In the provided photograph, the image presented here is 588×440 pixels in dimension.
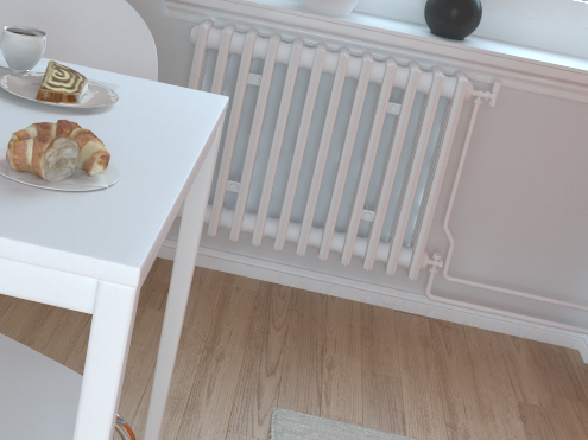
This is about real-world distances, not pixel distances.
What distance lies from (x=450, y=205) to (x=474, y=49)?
1.44 feet

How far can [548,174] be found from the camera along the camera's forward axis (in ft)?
9.79

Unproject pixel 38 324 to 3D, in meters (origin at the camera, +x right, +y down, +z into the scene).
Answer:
(-0.63, 0.26, 2.57)

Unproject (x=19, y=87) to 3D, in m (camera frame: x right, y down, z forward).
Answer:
(-0.44, -0.21, 1.65)

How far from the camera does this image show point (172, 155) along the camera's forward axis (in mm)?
1488

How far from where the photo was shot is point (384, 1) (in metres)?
3.03

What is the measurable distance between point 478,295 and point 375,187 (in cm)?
44

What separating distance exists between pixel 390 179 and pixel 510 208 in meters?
0.39

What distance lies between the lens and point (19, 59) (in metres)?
1.72

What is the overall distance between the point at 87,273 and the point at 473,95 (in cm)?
191

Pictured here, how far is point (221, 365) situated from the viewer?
8.44 feet

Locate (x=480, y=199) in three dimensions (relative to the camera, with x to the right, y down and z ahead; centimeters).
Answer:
(52, -6, 302)

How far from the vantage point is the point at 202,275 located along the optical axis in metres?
3.05

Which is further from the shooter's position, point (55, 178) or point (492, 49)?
point (492, 49)

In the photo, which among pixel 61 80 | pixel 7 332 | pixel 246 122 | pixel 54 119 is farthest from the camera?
pixel 246 122

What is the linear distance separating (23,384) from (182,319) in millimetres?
584

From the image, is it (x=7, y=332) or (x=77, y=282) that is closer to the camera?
(x=77, y=282)

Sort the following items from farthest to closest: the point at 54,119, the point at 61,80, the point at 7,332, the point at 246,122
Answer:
the point at 246,122 → the point at 7,332 → the point at 61,80 → the point at 54,119

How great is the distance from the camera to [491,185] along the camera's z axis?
3.00 m

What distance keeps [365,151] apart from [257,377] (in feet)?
2.42

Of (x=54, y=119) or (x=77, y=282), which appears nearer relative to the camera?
(x=77, y=282)

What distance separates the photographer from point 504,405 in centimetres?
271

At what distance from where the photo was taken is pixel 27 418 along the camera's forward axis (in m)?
1.36
